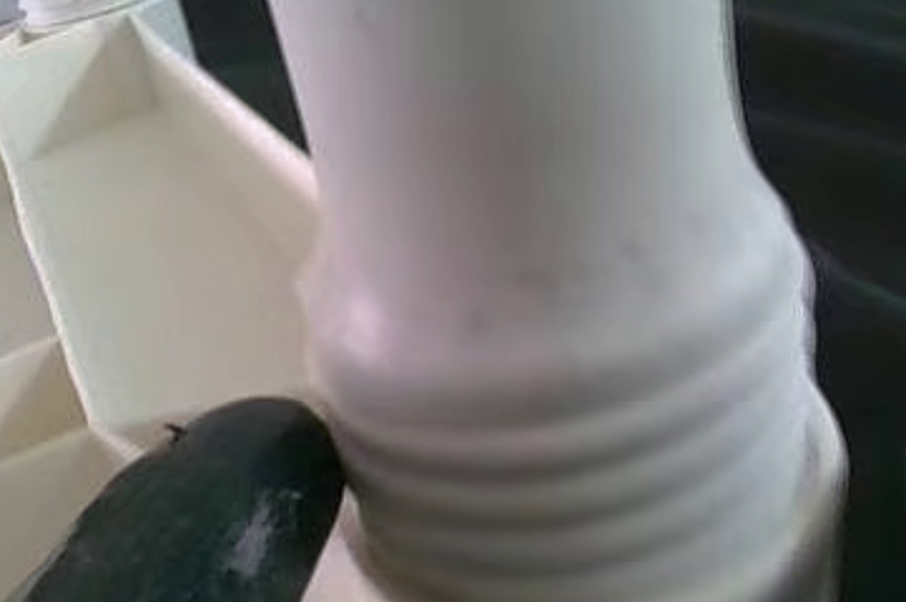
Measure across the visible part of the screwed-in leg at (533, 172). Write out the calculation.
True size ≈ 3.4 cm
Opposite edges: (324, 209), (739, 137)
Size in pixels = sqrt((739 - 324)^2 + (209 - 137)^2) = 421 px
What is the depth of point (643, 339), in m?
0.076
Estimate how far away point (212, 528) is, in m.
0.072
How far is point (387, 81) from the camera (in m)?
0.070
